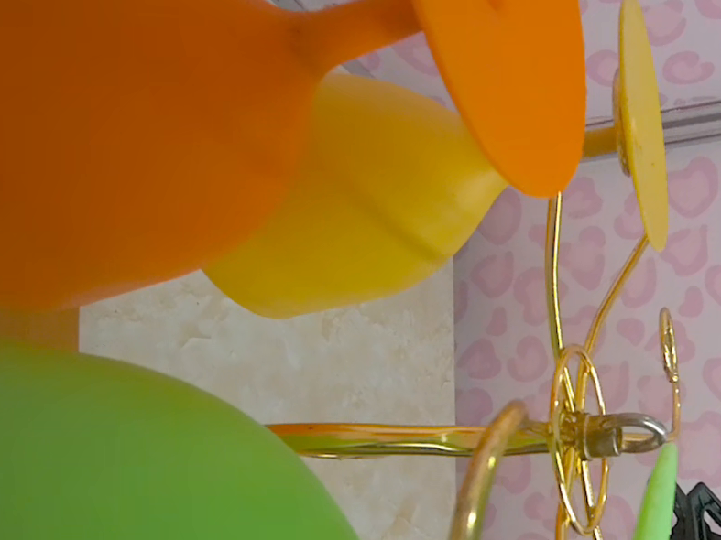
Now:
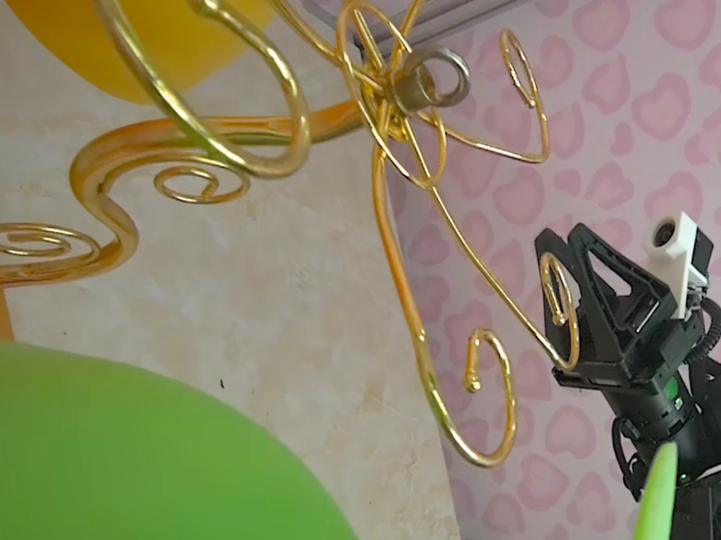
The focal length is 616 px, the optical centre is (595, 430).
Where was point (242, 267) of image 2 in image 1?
[306, 388]
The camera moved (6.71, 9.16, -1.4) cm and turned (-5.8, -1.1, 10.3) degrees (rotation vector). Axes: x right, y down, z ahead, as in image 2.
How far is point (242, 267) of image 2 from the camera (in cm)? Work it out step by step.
Match in image 1: (306, 388)
Lens distortion: small, but non-square pixels can throw off triangulation
Depth by eye ≈ 54.5 cm
